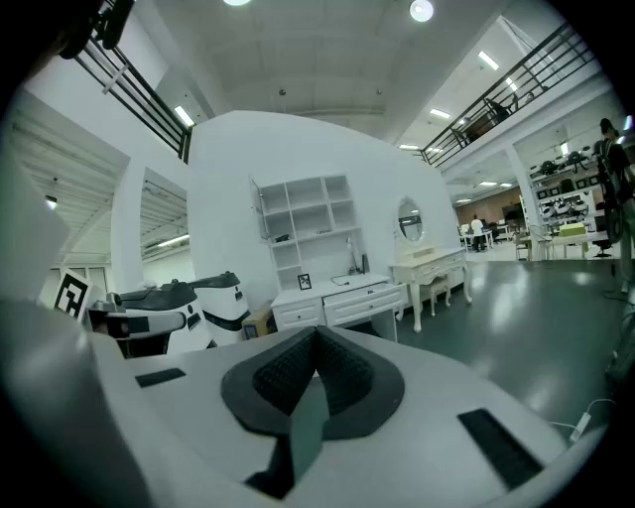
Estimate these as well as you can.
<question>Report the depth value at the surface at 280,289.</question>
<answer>around 151 centimeters</answer>
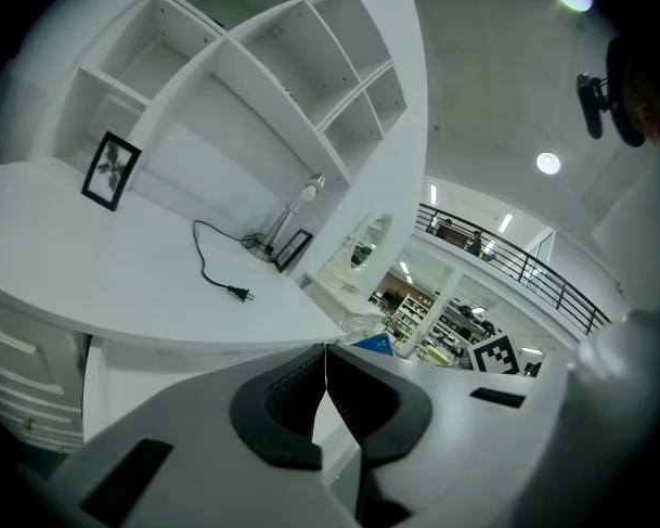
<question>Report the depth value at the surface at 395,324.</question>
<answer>around 438 centimeters</answer>
